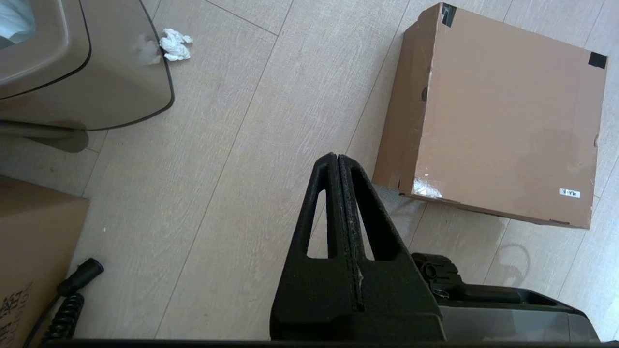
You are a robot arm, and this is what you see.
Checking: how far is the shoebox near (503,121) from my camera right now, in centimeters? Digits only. 49.7
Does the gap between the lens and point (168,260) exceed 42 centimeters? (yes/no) Yes
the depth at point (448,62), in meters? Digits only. 0.482
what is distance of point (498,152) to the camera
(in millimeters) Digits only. 497
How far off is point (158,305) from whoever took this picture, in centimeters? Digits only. 57.9
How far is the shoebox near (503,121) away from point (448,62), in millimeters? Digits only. 131
